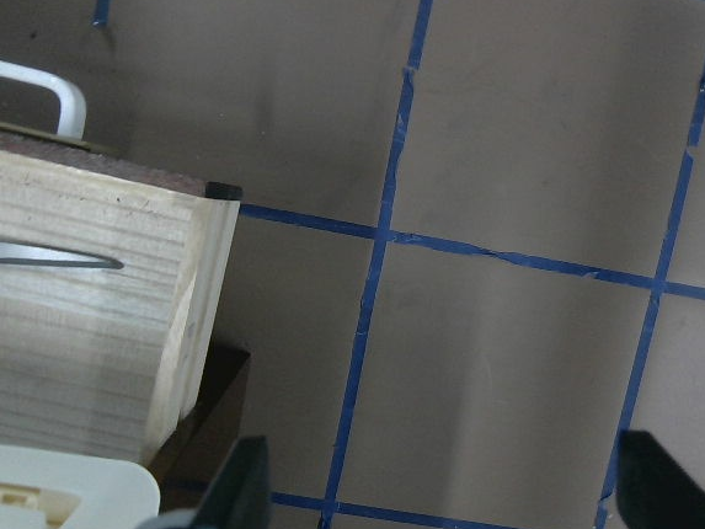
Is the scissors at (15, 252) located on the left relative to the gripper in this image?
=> yep
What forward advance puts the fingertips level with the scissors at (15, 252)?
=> About 0.178 metres along the axis.
